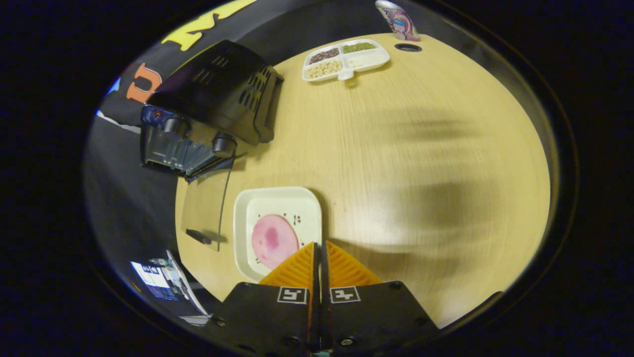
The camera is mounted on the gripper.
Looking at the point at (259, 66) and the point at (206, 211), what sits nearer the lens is the point at (259, 66).
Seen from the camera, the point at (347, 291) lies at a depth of 6.2 centimetres.
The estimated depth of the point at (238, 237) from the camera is 19.6 centimetres.
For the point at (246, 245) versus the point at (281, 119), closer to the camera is the point at (246, 245).
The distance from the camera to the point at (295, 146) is 20.2 centimetres.
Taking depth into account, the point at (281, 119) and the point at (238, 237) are 21.3 centimetres apart.
